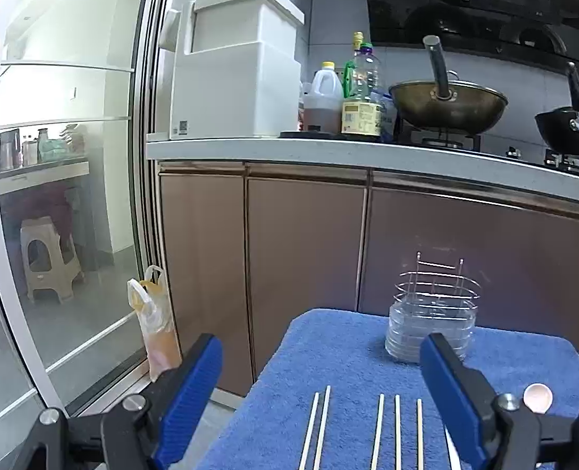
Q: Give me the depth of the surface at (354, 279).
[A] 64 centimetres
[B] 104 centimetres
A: A
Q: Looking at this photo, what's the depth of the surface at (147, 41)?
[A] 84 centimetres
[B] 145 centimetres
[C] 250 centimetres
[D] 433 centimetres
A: A
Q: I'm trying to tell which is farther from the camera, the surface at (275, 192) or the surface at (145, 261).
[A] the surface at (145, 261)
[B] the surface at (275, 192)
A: A
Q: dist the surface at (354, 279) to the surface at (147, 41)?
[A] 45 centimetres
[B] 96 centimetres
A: B
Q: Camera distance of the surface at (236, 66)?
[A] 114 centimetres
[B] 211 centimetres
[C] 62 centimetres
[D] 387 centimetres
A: C
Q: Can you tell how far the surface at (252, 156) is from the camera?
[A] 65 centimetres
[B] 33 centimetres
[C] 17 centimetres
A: A
